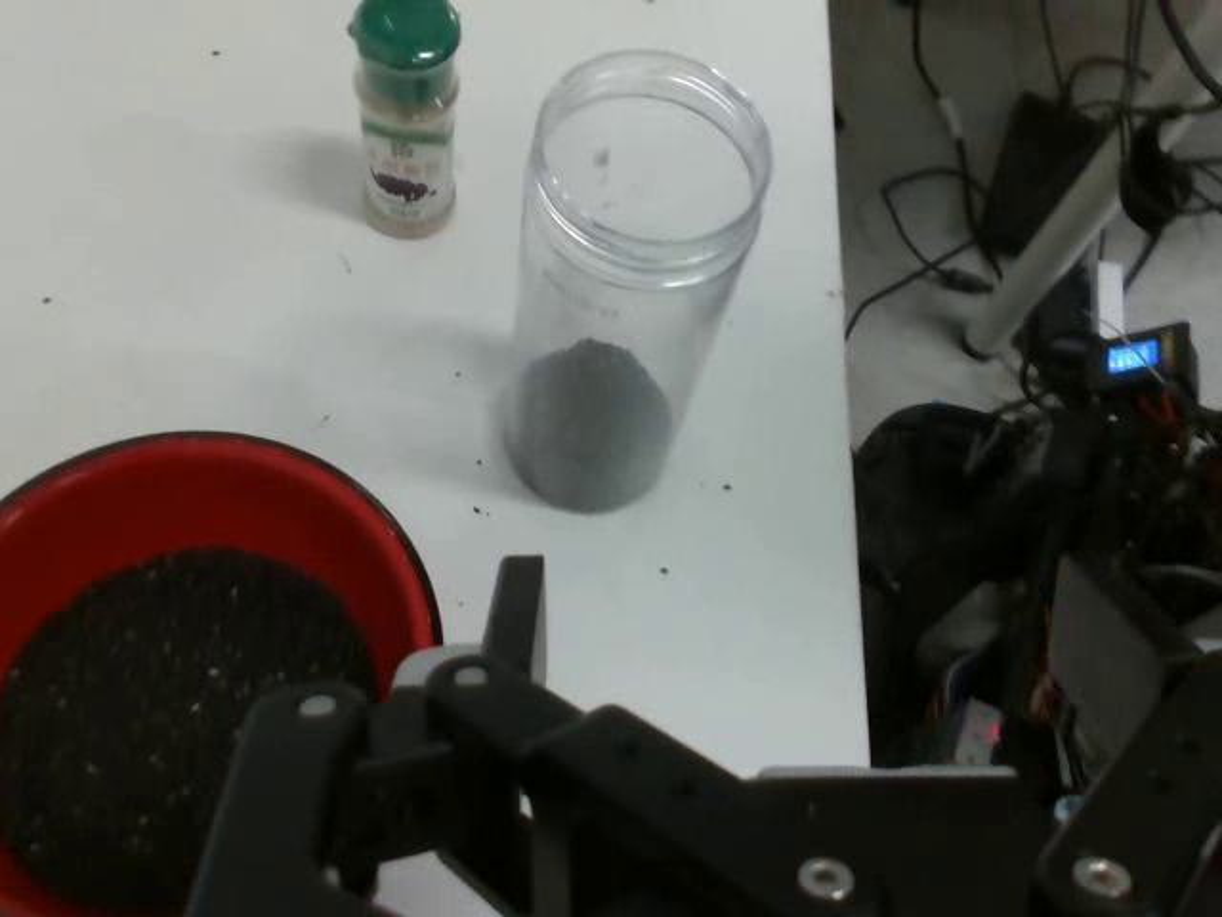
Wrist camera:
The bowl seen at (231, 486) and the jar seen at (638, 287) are 163 mm apart.
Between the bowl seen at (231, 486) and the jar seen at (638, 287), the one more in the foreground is the jar.
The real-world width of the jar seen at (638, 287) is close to 60 mm.
